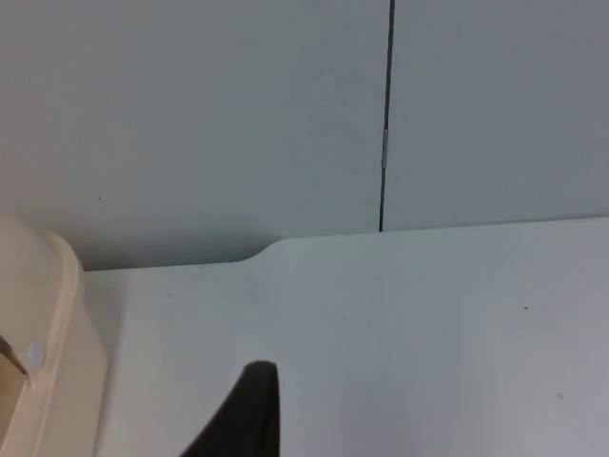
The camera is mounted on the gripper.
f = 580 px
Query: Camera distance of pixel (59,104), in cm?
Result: 50.0 cm.
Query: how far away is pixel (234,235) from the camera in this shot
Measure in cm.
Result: 65.5 cm.
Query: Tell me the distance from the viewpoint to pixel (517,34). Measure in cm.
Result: 45.7 cm.
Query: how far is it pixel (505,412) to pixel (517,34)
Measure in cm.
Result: 31.3 cm.
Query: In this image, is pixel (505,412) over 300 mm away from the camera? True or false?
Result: True.
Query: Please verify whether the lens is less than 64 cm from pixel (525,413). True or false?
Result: True.
